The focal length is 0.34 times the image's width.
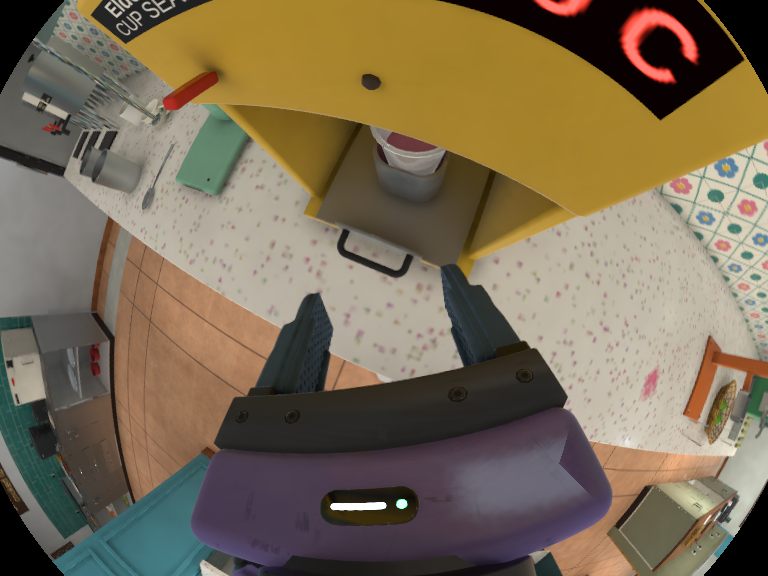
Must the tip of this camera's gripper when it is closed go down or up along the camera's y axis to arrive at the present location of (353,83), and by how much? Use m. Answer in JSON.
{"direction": "up", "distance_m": 0.077}

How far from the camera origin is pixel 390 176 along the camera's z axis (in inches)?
11.78

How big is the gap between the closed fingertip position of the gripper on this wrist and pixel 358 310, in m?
0.254

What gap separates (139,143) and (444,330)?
3.335 feet

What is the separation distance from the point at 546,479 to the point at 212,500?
7.2 cm

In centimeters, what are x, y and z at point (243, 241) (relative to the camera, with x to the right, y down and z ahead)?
(-25.6, -8.5, 42.0)

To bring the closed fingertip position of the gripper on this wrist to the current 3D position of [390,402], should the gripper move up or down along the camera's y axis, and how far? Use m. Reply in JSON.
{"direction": "down", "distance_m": 0.021}

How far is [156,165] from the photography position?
449 mm

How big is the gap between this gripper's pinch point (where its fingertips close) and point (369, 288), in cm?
24.9

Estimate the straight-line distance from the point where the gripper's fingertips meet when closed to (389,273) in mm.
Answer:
173

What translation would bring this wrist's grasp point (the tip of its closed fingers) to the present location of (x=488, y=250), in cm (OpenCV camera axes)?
(11.9, -4.9, 12.3)

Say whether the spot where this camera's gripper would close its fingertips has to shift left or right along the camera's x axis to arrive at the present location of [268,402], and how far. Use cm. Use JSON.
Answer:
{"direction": "left", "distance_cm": 3.4}

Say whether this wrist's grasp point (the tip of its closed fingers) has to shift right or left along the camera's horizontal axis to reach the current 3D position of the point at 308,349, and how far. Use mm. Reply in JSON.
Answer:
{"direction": "left", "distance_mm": 35}

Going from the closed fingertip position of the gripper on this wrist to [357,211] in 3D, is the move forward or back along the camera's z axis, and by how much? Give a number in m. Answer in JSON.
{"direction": "forward", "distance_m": 0.214}

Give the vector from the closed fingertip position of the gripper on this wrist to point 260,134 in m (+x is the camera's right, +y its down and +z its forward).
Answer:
(-0.114, -0.149, 0.039)

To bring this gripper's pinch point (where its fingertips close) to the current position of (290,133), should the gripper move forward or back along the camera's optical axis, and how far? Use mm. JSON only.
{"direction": "forward", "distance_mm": 79}

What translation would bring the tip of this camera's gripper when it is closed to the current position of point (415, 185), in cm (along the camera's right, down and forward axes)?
(3.9, -13.2, 14.5)

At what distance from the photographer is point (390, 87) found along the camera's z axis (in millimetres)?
66

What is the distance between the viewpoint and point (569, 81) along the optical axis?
0.113 feet
